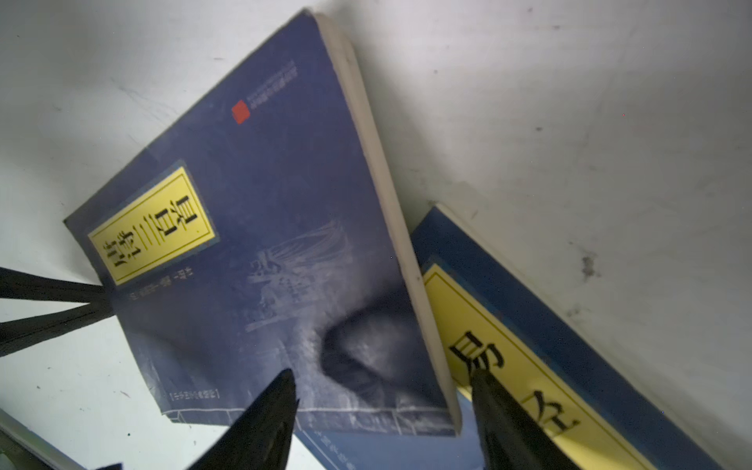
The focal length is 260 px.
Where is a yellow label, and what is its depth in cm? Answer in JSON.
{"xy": [160, 226], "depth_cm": 12.2}
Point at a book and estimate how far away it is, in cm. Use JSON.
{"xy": [244, 237], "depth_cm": 10.3}
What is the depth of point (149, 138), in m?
0.130
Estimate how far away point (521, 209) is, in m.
0.087
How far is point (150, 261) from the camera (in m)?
0.132
